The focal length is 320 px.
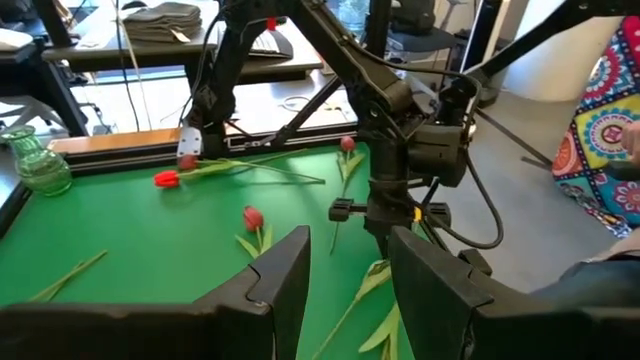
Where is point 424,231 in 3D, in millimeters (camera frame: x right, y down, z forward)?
(184, 88, 586)

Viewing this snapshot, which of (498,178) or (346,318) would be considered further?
(498,178)

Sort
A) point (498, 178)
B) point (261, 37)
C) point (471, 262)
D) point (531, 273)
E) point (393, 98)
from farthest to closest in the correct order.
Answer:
point (498, 178) > point (531, 273) > point (261, 37) > point (471, 262) > point (393, 98)

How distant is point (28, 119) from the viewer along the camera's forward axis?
234.5 cm

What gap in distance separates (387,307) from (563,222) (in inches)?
71.93

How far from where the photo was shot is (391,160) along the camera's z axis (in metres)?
0.441

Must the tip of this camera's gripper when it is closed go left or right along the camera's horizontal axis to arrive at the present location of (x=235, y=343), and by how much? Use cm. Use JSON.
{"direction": "left", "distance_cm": 2.1}

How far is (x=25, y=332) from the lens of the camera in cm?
3.5

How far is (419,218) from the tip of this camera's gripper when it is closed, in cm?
38.1

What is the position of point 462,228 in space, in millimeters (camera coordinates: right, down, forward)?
(745, 242, 1723)

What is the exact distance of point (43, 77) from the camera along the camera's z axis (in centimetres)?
170.4

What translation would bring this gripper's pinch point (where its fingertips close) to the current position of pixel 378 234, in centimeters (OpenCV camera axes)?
(6.9, 5.4, 35.4)

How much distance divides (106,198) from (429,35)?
2679 mm

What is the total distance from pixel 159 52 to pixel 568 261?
196.5 cm

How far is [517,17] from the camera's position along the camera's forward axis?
2.854 m

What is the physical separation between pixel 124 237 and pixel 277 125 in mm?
432

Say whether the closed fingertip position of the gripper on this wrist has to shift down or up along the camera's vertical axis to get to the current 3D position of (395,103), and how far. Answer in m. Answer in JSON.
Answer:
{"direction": "up", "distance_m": 0.120}

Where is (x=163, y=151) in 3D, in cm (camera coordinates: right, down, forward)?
(-36.6, -7.3, 73.8)

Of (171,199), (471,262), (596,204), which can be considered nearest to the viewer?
(471,262)

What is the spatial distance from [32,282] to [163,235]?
0.615ft

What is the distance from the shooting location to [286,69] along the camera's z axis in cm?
103.5

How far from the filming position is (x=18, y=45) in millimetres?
1470

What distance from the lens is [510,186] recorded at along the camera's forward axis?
6.696 feet

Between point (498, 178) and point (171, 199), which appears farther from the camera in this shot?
point (498, 178)

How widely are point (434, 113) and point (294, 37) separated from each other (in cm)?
66.7

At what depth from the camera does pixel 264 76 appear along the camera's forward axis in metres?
1.034

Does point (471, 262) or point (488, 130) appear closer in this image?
point (471, 262)
